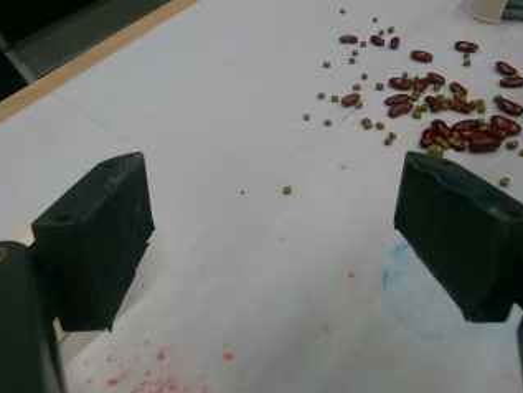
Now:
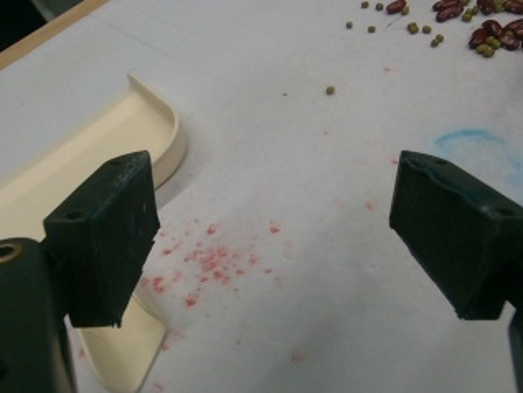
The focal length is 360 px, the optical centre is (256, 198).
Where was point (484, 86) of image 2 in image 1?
hidden
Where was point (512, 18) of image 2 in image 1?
[458, 119]
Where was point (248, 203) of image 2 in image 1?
[201, 322]
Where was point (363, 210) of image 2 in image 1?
[320, 333]
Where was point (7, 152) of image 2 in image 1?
out of view
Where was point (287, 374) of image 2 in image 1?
out of view
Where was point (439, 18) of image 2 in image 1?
[391, 114]
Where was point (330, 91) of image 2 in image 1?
[287, 191]
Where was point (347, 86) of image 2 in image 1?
[304, 185]
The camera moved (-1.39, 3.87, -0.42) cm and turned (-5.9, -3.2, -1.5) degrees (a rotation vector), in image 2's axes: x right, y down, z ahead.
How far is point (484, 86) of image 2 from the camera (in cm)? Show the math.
Match in image 1: hidden, so can't triangulate
Depth by eye ≈ 19.1 cm
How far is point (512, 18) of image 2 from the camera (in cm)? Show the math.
Match in image 1: (458, 119)
Lens distortion: small
Without the rotation = (458, 119) rotated by (5.9, 3.2, 1.5) degrees = (494, 82)
Parallax in y = 82 − 18 = 64 px
Pixels from centre = 82 − 198 = -116 px
Depth = (focal length × move down − pixels from centre × move ahead) / parallax = (360 × 3.87 − (-116) × (-0.42)) / 64 = (1393.2 − 48.72) / 64 = 1344.48 / 64 = 21.0 cm
